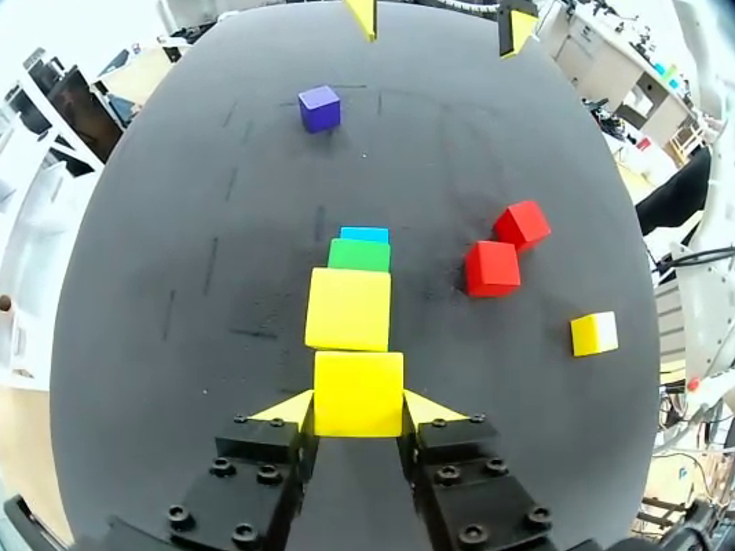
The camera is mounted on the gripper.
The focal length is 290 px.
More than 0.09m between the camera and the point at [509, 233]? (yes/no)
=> Yes.
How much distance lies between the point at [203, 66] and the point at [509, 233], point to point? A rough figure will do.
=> 0.46m.
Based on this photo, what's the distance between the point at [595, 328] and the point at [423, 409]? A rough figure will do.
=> 0.18m.
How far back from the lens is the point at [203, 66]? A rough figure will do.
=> 0.30m.
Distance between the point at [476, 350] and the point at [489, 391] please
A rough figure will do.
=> 0.03m.
